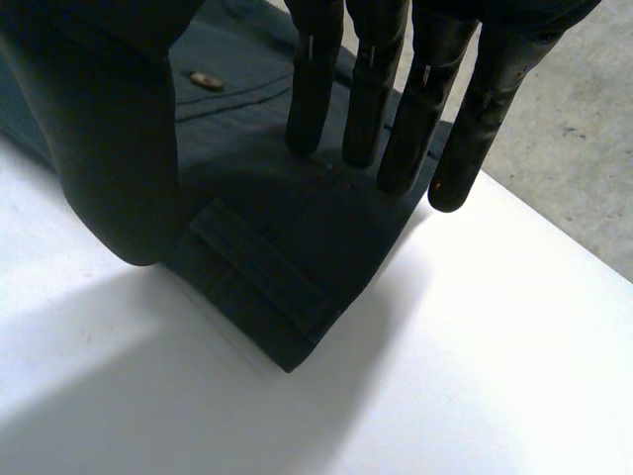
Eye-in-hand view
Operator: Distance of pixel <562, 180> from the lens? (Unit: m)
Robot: About 0.529 m from the camera.
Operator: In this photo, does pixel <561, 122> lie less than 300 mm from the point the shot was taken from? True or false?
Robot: false
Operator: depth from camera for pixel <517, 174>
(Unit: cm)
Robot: It's roughly 56.1 cm from the lens.
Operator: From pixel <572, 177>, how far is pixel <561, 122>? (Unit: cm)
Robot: ~7.6 cm
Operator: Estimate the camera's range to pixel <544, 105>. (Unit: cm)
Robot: Around 53.2 cm.
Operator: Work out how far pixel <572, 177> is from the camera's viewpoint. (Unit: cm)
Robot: The depth is 52.3 cm.
